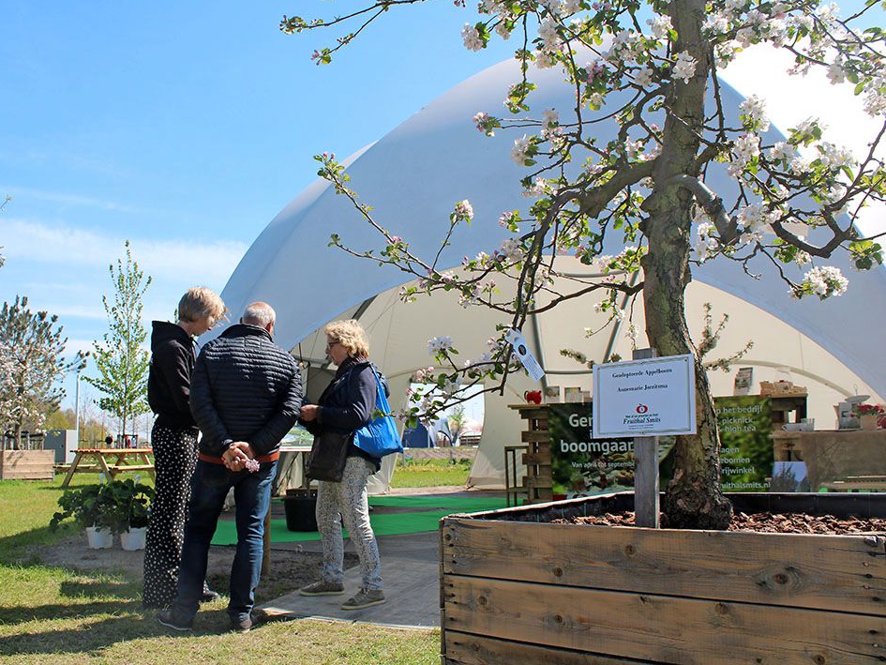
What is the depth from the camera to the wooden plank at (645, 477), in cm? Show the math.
Opposite edges: (645, 436), (647, 528)
Actual size across the view: about 26.8 cm
Apparent size = sqrt((647 - 645)^2 + (528 - 436)^2) = 92 px
Focal length: about 830 px
Depth = focal length * actual size / apparent size = 830 * 26.8 / 92 = 241.8 cm
